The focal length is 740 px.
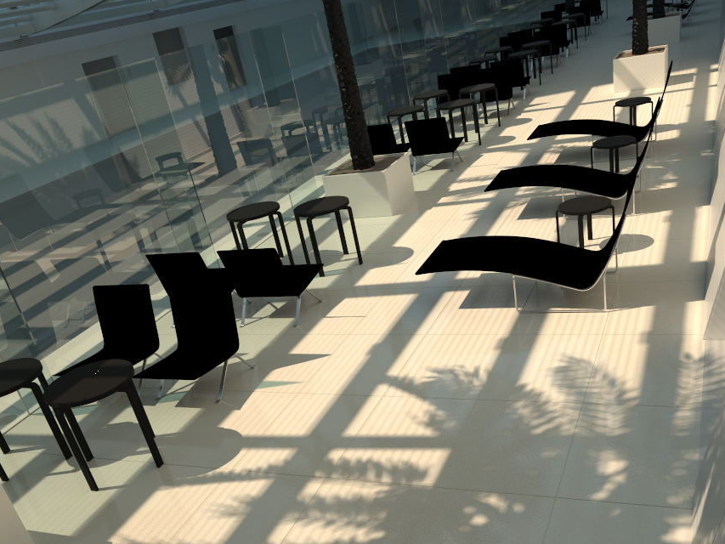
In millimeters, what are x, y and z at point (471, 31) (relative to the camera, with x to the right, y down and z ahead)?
(2849, -6119, 20594)

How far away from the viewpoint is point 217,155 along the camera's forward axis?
1017 centimetres

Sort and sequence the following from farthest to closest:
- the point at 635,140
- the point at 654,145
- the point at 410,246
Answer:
the point at 654,145 > the point at 635,140 > the point at 410,246

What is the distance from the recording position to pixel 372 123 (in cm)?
1391

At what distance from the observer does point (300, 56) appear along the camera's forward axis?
12312 mm

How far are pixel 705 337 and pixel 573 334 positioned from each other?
1.08m

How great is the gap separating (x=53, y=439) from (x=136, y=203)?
3106 mm

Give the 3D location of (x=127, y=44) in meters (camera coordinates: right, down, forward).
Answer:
(-7.66, -7.26, 26.27)

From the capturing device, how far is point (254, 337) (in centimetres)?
784

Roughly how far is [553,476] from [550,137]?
9.90 m

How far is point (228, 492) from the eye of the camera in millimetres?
5239

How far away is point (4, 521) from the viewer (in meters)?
4.81

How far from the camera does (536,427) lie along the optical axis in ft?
17.2

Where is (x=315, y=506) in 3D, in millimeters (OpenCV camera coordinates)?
(-324, 1582, 4877)

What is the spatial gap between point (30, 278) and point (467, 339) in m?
4.20

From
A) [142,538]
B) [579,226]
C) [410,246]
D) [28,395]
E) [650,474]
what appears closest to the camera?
[650,474]

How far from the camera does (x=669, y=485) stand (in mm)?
4361

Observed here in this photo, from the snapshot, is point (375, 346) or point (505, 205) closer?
point (375, 346)

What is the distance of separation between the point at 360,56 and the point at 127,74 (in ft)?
18.8

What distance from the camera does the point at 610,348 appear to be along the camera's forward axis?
6115 mm

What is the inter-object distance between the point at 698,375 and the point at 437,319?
262 centimetres

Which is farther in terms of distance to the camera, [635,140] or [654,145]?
[654,145]
